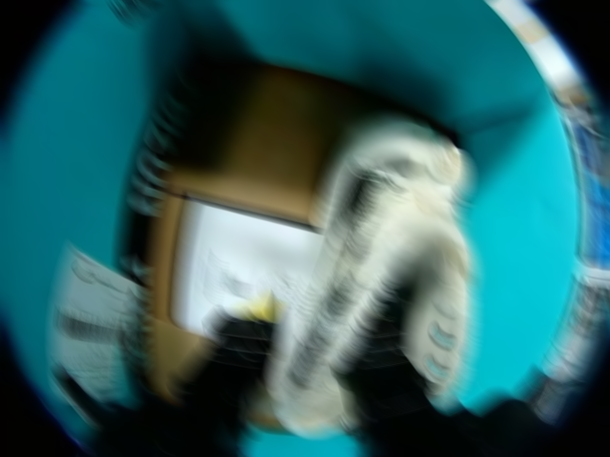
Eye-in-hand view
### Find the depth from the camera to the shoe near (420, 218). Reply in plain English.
From where the picture was taken, the shoe near (420, 218) is about 8.7 centimetres away.

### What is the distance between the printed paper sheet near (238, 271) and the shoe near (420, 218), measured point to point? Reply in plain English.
The segment joining the printed paper sheet near (238, 271) and the shoe near (420, 218) has a length of 12.8 centimetres.

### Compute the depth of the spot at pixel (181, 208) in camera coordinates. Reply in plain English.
The camera is separated from the spot at pixel (181, 208) by 13.8 centimetres.

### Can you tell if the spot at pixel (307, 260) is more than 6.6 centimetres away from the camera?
yes

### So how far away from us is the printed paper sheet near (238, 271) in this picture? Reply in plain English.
In camera coordinates, the printed paper sheet near (238, 271) has a depth of 14.6 centimetres.

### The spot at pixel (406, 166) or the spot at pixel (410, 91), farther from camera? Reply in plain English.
In terms of distance to the camera, between the spot at pixel (406, 166) and the spot at pixel (410, 91) the larger belongs to the spot at pixel (410, 91).

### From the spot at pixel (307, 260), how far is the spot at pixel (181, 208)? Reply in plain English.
As the crow flies, the spot at pixel (307, 260) to the spot at pixel (181, 208) is 10.8 centimetres.

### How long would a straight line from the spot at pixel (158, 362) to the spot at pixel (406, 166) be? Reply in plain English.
The spot at pixel (406, 166) lies at a distance from the spot at pixel (158, 362) of about 27.9 centimetres.

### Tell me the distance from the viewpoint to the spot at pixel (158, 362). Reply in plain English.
The distance from the camera to the spot at pixel (158, 362) comes out to 13.0 centimetres.

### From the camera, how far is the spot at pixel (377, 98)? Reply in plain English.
Relative to the camera, the spot at pixel (377, 98) sits at a depth of 15.7 centimetres.

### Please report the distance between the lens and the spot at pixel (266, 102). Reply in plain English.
The distance between the lens and the spot at pixel (266, 102) is 14.5 centimetres.

